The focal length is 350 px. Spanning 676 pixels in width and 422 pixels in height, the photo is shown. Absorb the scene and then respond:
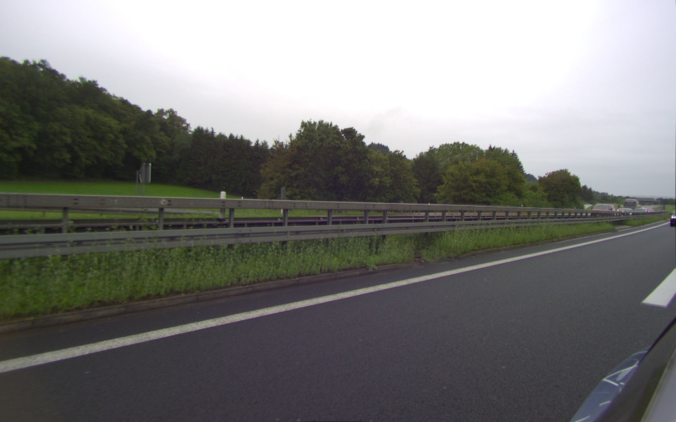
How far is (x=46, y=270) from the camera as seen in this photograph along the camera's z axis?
5113mm

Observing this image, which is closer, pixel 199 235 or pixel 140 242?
pixel 140 242

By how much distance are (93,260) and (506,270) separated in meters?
8.51

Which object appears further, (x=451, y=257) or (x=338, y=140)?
(x=338, y=140)

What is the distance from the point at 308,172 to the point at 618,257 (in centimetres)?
2874

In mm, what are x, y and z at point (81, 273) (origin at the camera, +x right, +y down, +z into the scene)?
(-3590, 908, 4984)

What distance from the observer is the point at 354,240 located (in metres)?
8.82

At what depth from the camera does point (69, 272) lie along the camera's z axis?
5147mm

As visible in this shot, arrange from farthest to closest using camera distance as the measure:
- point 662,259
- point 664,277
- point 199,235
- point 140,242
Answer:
1. point 662,259
2. point 664,277
3. point 199,235
4. point 140,242

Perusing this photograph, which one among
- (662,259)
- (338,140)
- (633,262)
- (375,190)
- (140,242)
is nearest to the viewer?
(140,242)

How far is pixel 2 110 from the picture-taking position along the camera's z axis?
68667mm

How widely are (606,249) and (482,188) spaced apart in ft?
153

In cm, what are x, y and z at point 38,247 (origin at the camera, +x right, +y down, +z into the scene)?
(-412, 54, 489)

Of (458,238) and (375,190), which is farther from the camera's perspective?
(375,190)

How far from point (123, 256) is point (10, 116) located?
91.1m

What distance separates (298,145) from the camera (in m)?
35.9

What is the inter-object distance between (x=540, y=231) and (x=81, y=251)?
17.4 m

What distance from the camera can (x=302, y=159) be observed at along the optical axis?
117 ft

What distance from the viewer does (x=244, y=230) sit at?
272 inches

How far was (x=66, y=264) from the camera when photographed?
533 centimetres

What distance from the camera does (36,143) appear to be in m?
78.6

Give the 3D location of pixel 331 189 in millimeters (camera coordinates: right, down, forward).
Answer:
(-256, -1974, 39741)

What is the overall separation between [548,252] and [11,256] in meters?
13.8
